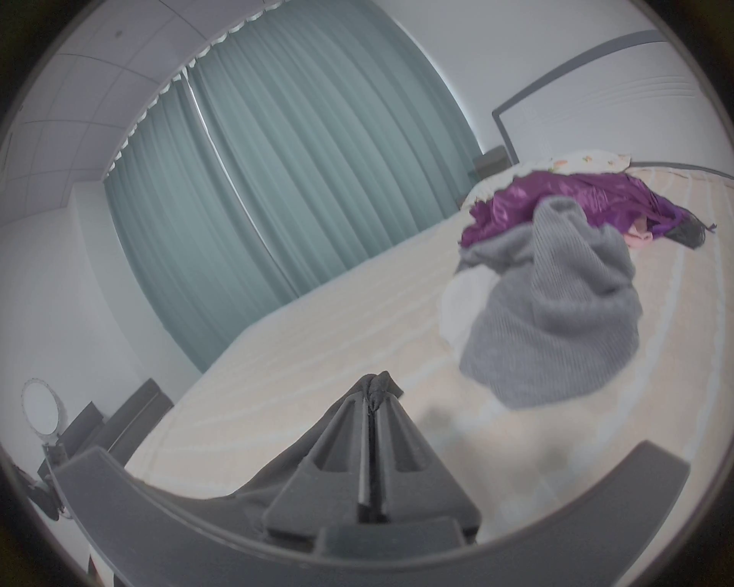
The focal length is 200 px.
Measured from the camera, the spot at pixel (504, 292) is 16.7 centimetres away.
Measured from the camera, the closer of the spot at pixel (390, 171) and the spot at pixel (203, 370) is the spot at pixel (390, 171).
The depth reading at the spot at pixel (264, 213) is 125.2 centimetres.
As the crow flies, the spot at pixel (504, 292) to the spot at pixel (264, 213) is 149.5 centimetres.
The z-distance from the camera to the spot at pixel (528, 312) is 13.4 centimetres.
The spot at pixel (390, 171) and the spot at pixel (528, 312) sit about 135.3 centimetres from each other.
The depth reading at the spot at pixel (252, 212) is 124.4 centimetres.
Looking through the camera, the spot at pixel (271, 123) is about 101.9 centimetres away.
